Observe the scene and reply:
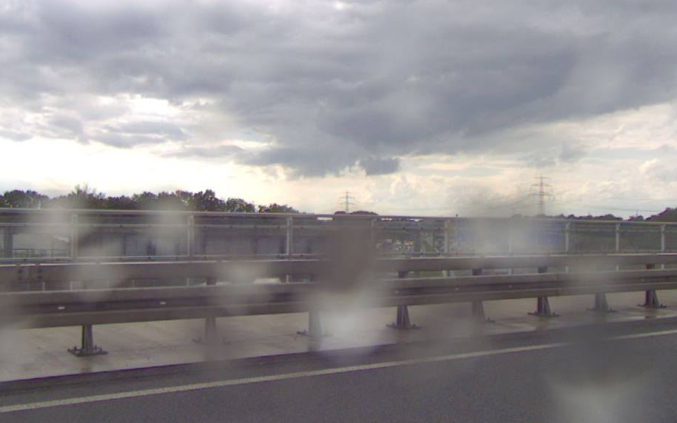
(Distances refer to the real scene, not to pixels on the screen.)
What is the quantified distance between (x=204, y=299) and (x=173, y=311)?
1.24 ft

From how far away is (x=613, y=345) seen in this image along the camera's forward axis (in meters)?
8.27

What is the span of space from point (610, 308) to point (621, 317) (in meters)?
0.36

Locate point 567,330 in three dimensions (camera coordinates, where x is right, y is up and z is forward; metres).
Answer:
(2.74, -1.39, 9.30)

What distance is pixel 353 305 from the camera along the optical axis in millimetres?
9966

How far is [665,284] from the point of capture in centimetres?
1477

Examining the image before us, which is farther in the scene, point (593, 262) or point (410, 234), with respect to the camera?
point (410, 234)

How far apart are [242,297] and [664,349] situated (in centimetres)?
457

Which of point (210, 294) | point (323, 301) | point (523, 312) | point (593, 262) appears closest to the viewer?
point (210, 294)

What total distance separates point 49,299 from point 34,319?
0.24 metres

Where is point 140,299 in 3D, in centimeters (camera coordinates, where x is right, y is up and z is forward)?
(-190, -81, 674)

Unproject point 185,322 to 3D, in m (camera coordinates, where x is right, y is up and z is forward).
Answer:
(-1.77, -1.23, 8.18)

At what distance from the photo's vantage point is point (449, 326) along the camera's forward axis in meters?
8.97

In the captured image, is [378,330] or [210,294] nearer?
[210,294]

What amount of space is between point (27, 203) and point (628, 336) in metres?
7.70

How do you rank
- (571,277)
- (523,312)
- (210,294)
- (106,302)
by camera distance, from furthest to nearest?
1. (571,277)
2. (523,312)
3. (210,294)
4. (106,302)

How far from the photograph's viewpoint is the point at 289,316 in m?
8.84

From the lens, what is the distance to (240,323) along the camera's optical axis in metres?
7.99

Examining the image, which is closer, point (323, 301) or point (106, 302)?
point (106, 302)

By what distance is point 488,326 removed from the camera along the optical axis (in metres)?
8.88

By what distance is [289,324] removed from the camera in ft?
27.1

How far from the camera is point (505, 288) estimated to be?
9818 mm

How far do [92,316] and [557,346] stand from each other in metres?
4.95
